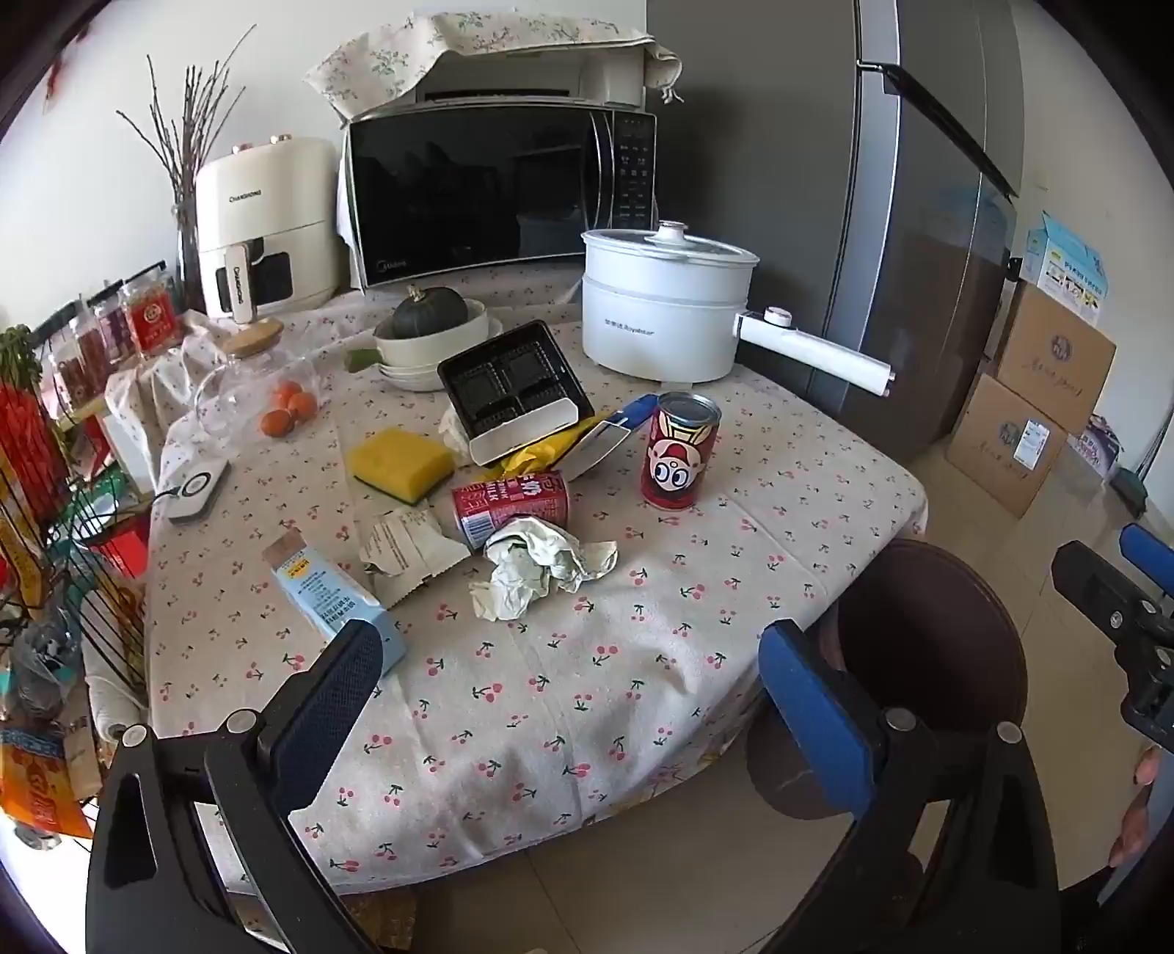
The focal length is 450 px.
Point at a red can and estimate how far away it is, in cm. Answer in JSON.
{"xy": [682, 432], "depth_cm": 32.2}
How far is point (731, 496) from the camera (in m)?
0.39
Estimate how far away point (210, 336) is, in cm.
47.2
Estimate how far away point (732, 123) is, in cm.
54.5
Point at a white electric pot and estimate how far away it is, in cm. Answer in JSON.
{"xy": [666, 312], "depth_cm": 48.3}
